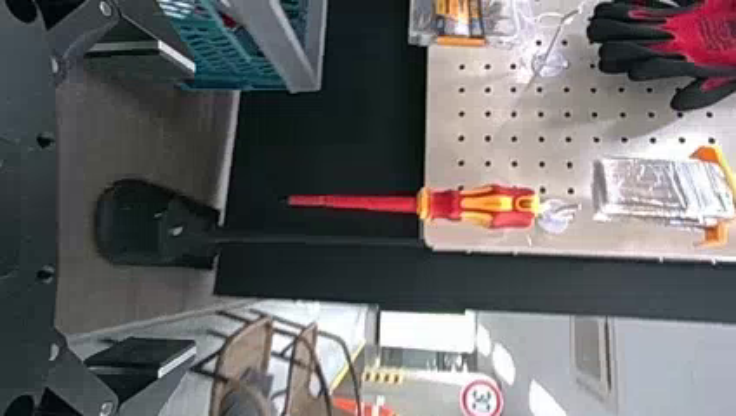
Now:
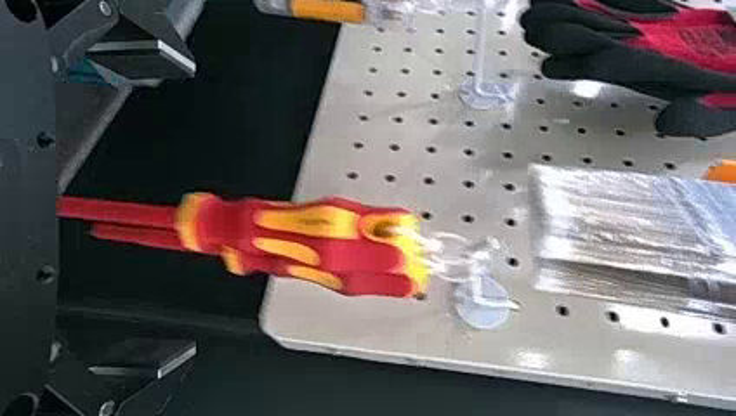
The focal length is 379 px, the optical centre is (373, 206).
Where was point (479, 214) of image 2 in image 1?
[549, 160]
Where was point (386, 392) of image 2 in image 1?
[494, 268]
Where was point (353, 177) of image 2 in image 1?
[461, 140]
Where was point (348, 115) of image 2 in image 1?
[450, 88]
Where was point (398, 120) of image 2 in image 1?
[487, 90]
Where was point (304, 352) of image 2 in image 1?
[447, 252]
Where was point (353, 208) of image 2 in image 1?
[507, 194]
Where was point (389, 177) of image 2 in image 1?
[487, 138]
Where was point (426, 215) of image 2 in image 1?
[514, 164]
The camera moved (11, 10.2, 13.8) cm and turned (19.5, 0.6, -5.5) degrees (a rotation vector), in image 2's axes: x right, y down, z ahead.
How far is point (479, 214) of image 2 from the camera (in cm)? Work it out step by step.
In image 1: (549, 160)
Lens distortion: small
Without the rotation = (549, 160) rotated by (-19.5, -0.6, 5.5) degrees = (546, 308)
Shift in y = 308 - 214 = 94 px
Pixels from centre = 308 - 206 = 102 px
Depth = (focal length * move down - pixels from centre * move ahead) / shift = (379 * 10.2 - 102 * 13.8) / 94 = (3865.8 - 1407.6) / 94 = 2458.2 / 94 = 26.2 cm
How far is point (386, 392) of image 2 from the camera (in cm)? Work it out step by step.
In image 1: (494, 268)
Lens distortion: small
Without the rotation = (494, 268) rotated by (-19.5, -0.6, 5.5) degrees = (491, 427)
Shift in x = 491 - 386 = 105 px
Pixels from centre = 491 - 373 = 118 px
Depth = (focal length * move right - pixels from centre * move ahead) / shift = (379 * 11 - 118 * 13.8) / 105 = (4169 - 1628.4) / 105 = 2540.6 / 105 = 24.2 cm
